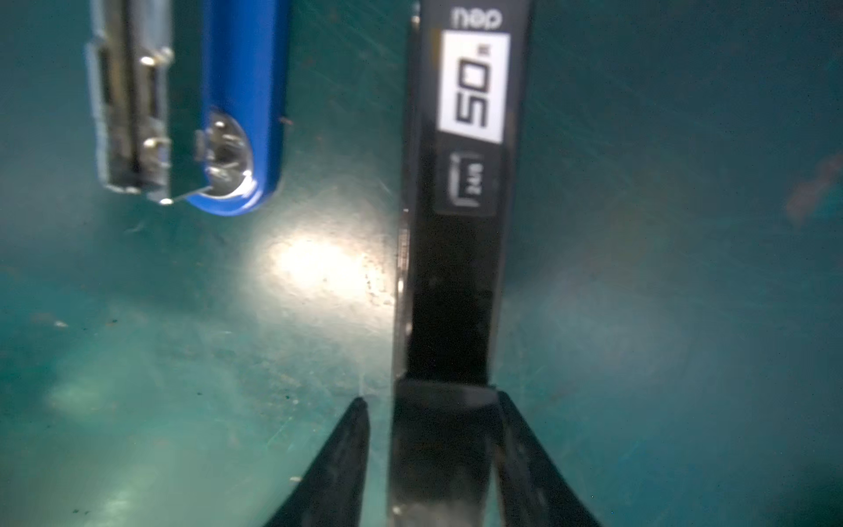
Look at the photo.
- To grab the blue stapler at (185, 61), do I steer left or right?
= left
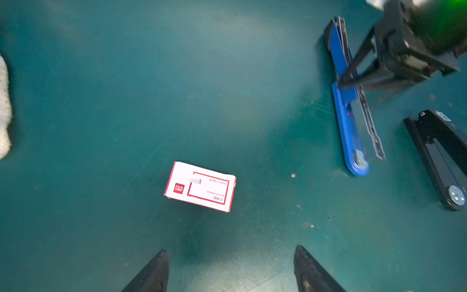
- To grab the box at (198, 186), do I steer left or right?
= left
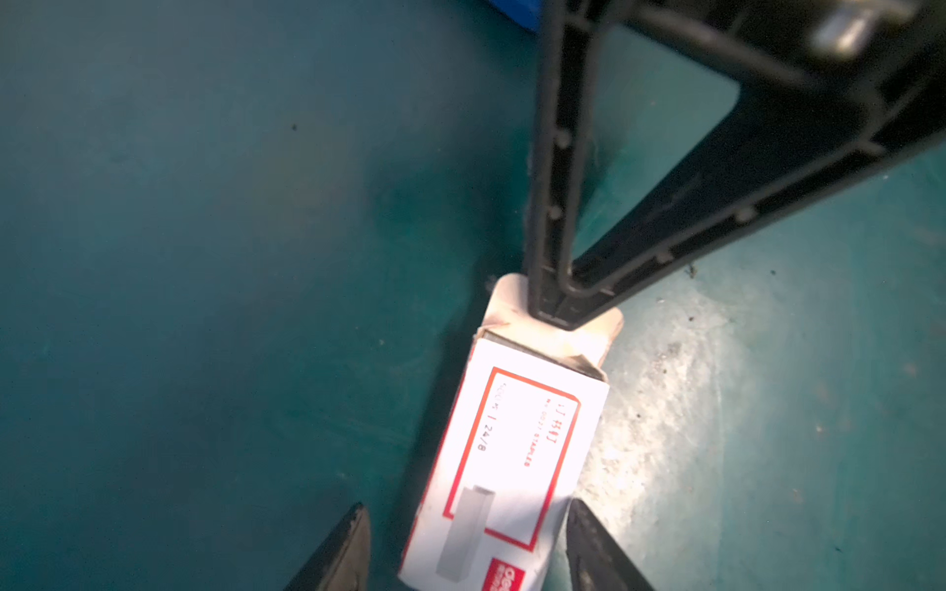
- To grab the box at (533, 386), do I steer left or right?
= right
